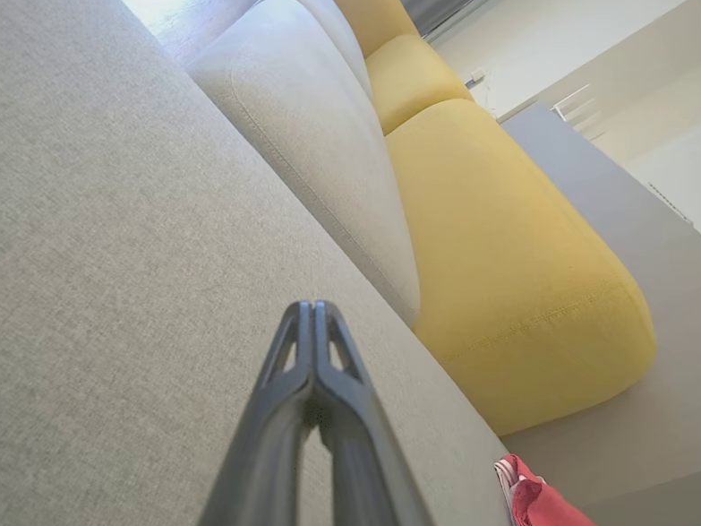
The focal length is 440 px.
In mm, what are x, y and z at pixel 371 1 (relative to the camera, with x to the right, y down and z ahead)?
(120, -1495, 2541)

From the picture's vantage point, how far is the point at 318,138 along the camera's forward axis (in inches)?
27.31

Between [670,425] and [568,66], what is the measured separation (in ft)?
5.071

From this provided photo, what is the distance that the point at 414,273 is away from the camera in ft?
2.833

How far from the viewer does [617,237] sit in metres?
1.170

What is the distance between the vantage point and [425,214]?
1140 millimetres

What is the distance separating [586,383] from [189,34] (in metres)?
1.520

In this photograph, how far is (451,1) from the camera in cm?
335.0

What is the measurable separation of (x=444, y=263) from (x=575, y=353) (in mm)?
301

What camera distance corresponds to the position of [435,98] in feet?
5.609

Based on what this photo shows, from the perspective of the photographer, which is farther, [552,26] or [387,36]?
[387,36]

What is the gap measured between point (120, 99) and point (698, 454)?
3.213 ft

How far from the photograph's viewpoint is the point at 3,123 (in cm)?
18.1

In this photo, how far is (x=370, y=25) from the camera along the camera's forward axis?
8.478ft

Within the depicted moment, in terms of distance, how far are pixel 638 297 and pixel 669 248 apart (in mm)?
371

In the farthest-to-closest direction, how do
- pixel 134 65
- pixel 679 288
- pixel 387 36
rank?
pixel 387 36, pixel 679 288, pixel 134 65

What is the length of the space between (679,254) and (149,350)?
1.184 metres

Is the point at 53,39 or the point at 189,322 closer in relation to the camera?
the point at 189,322

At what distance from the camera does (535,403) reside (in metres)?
0.863

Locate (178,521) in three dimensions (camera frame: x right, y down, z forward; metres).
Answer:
(-0.069, 0.104, 0.165)

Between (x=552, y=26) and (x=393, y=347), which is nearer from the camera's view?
(x=393, y=347)

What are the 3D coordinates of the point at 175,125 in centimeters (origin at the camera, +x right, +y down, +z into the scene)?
(-12.6, -10.0, 30.7)

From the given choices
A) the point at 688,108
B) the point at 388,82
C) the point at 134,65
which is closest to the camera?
the point at 134,65
